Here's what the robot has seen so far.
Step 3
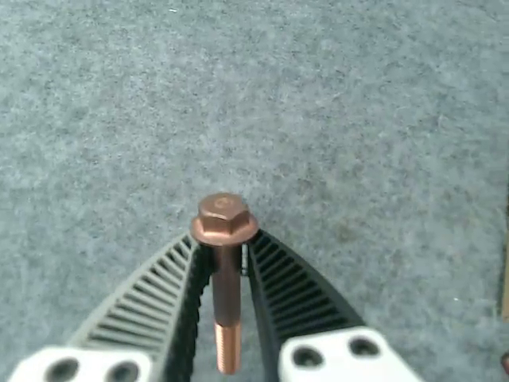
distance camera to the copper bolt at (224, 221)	11.2 centimetres.
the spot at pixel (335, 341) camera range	7.6 centimetres.
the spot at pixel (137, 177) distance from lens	18.3 centimetres.
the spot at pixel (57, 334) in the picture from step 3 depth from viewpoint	15.3 centimetres.
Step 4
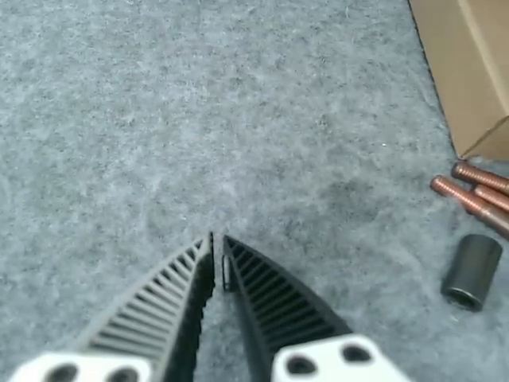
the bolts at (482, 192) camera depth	17.8 centimetres.
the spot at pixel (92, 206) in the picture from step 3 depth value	17.5 centimetres.
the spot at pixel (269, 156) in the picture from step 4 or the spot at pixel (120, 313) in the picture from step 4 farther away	The spot at pixel (269, 156) in the picture from step 4.
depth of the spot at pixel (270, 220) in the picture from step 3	18.6 centimetres.
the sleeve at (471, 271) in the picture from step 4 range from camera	15.5 centimetres.
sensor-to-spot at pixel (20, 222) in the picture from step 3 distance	16.8 centimetres.
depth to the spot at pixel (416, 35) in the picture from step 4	23.6 centimetres.
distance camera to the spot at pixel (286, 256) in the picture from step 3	10.8 centimetres.
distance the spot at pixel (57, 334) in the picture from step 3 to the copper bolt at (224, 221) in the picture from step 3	9.9 centimetres.
